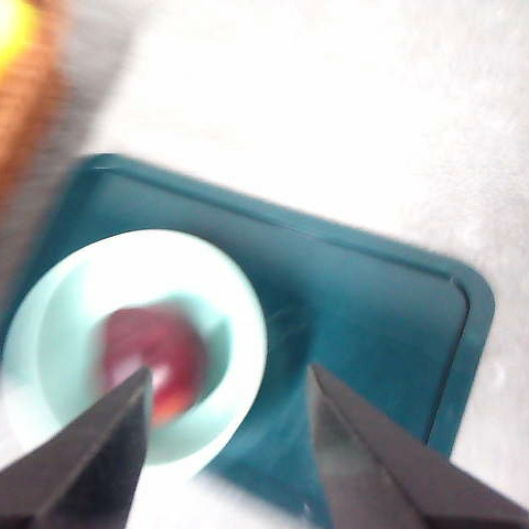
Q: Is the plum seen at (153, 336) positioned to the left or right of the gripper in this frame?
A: left
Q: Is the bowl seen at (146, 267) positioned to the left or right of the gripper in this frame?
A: left
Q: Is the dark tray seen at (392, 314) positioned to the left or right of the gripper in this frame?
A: right
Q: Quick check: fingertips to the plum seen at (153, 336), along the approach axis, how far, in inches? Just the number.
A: 3.9
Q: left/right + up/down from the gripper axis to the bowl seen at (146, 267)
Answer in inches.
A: 1.8 left, then 1.2 down
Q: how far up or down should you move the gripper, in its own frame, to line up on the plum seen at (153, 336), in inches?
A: 1.7 down
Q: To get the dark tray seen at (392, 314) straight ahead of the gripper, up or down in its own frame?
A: down
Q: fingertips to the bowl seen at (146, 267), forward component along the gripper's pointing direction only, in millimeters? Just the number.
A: 152
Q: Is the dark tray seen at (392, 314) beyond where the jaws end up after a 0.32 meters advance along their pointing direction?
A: no
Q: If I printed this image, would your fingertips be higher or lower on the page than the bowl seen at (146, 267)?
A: lower
